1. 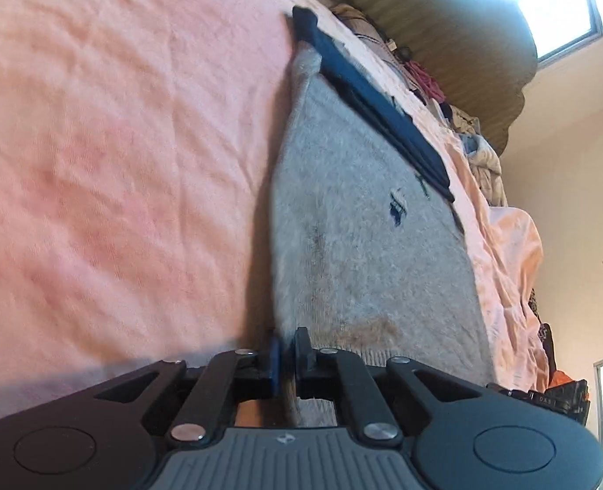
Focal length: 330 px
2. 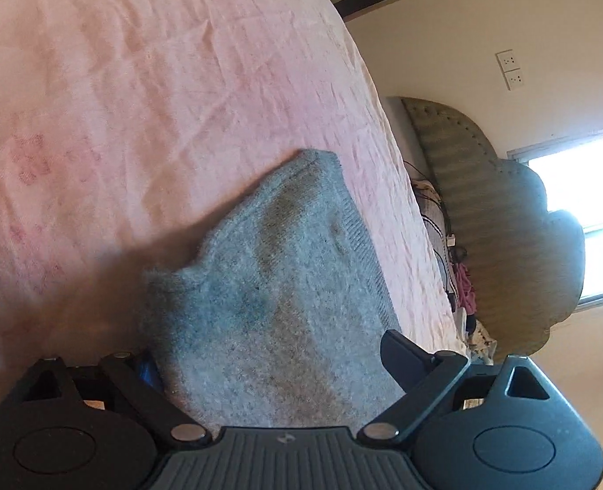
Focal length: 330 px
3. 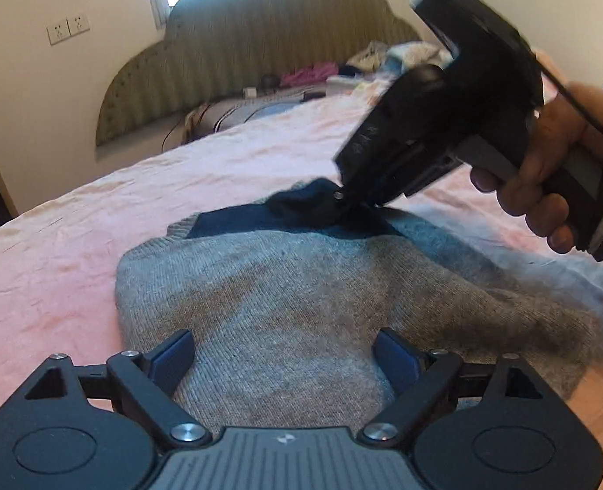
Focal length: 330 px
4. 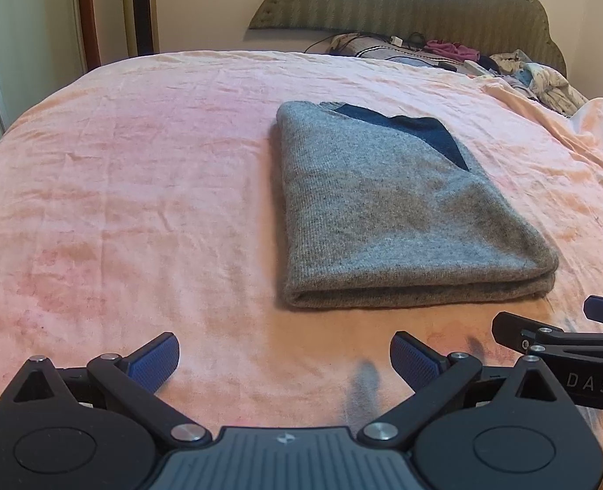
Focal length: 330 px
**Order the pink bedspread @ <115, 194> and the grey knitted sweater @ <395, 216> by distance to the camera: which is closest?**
The grey knitted sweater.

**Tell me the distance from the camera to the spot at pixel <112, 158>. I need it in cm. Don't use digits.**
Twenty-nine centimetres.

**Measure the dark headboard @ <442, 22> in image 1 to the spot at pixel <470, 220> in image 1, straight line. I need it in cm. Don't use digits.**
One hundred twenty-two centimetres.

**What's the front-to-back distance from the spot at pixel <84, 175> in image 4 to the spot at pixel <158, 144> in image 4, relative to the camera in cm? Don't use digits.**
Five centimetres.

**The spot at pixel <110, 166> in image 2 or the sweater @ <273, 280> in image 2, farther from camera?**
The sweater @ <273, 280> in image 2.

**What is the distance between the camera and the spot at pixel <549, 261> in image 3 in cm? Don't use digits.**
Seventeen centimetres.

